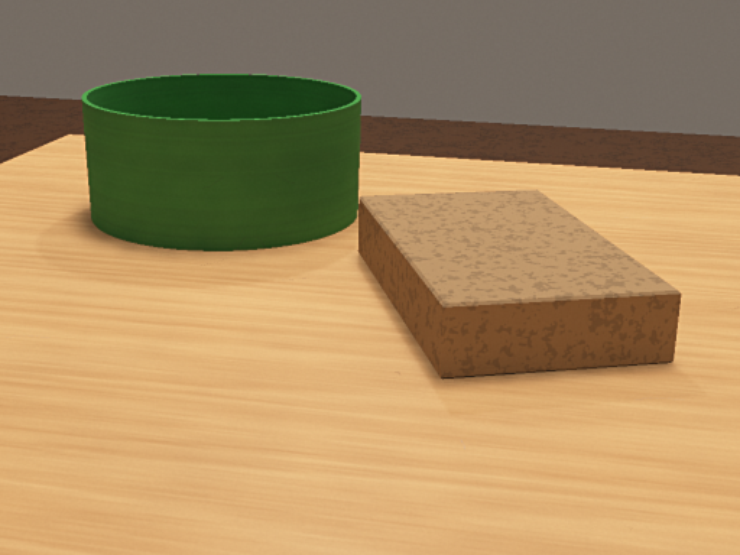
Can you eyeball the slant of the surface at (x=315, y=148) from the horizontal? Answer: About 89 deg.
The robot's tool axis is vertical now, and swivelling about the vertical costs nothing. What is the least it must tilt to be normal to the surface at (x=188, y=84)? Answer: About 90 deg.
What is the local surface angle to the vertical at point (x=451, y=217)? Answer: About 90 deg.
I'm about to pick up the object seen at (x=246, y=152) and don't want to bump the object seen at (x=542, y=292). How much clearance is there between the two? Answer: About 2.2 cm.
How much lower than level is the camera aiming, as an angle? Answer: About 19 deg.
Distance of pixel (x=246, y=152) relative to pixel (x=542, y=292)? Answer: About 13.8 cm.
